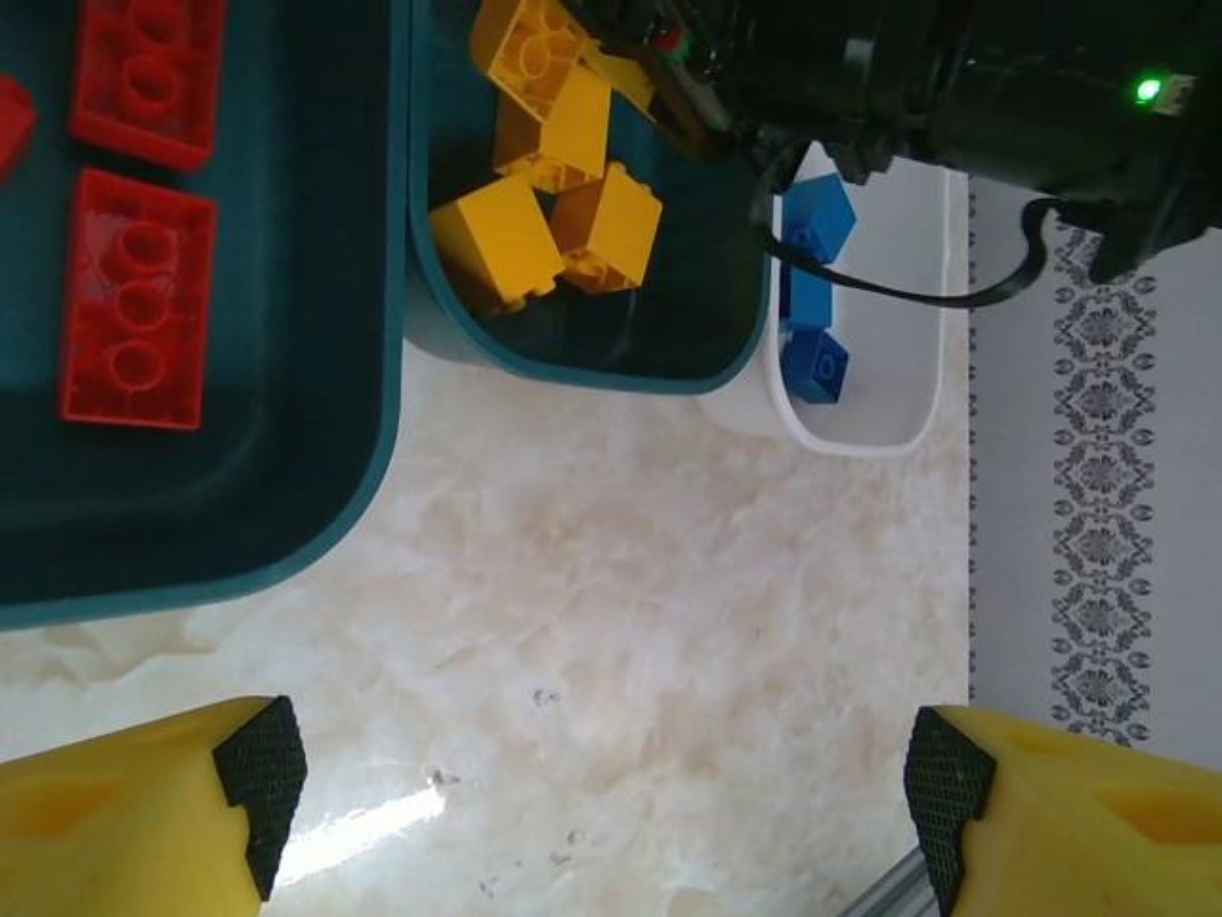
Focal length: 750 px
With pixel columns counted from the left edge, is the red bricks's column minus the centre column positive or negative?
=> Negative
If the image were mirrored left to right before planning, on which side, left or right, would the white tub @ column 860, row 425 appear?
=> Left
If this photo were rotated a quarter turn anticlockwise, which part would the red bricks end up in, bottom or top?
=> Bottom
